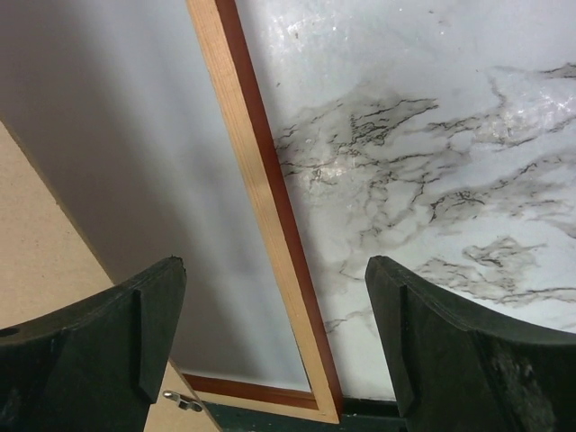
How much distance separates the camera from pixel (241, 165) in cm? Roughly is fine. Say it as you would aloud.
Eighteen centimetres.
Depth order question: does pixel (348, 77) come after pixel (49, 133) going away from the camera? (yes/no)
No.
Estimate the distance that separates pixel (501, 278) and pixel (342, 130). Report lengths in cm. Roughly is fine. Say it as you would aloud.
Twelve centimetres.
